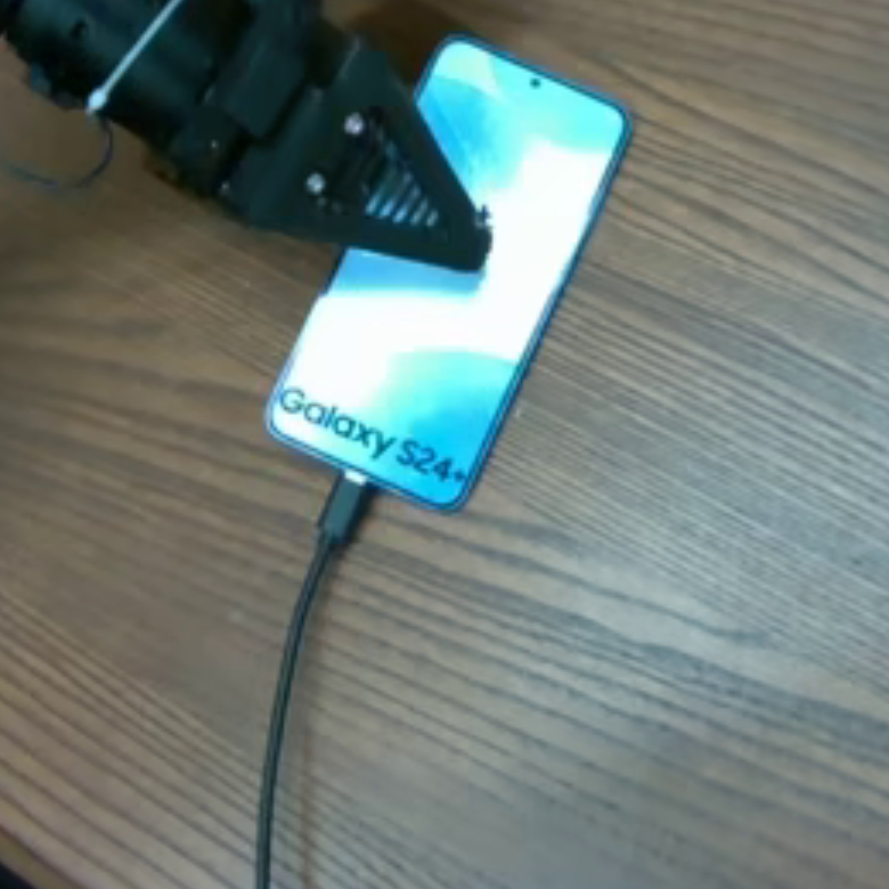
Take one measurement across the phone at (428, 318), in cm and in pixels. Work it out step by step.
Actual size ≈ 16.3 cm
Opposite edges: (358, 473), (543, 68)
Size in the image = sqrt((543 - 358)^2 + (473 - 68)^2) = 445 px
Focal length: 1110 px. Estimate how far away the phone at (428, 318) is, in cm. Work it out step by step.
Depth = focal length * actual size / size in the image = 1110 * 16.3 / 445 = 40.7 cm
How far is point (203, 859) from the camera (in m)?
0.393
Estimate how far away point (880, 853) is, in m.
0.340
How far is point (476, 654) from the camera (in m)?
0.383
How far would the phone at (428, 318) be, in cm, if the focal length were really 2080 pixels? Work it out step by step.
Depth = focal length * actual size / size in the image = 2080 * 16.3 / 445 = 76.2 cm
